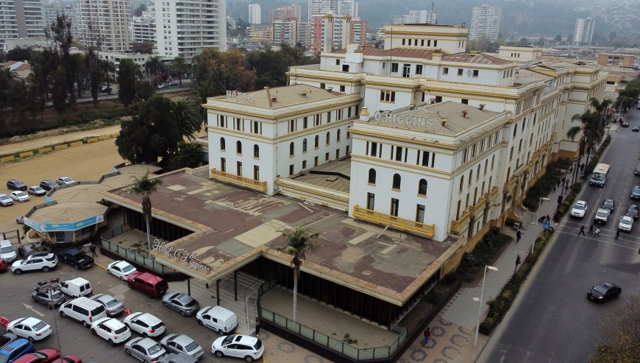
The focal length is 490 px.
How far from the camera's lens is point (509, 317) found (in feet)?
146

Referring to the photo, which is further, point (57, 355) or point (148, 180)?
point (148, 180)

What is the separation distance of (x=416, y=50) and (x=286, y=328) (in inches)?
2048

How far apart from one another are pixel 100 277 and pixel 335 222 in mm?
24341

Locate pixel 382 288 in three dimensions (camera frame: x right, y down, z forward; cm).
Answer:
(484, 821, 3760)

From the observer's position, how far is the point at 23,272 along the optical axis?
1928 inches

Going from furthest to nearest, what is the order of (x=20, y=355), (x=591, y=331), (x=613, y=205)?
(x=613, y=205)
(x=591, y=331)
(x=20, y=355)

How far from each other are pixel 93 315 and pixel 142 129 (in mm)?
41281

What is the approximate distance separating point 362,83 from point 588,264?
3846 centimetres

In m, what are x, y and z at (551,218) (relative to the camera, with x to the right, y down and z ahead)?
(32.29, 5.13, 68.42)

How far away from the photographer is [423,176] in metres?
47.1

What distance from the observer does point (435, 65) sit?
68849 mm

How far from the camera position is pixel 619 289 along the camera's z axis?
1903 inches

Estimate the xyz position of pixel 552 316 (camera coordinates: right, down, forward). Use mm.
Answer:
(21159, 12273, 44685)

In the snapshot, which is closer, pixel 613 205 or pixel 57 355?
pixel 57 355

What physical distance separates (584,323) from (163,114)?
208ft

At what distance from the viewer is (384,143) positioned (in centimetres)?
4844

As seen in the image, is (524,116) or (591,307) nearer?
(591,307)

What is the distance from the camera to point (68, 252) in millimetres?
51068

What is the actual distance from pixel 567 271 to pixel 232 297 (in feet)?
119

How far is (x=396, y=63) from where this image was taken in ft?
245

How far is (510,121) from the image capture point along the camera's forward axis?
5912cm

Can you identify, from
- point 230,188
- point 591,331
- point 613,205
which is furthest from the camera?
point 613,205
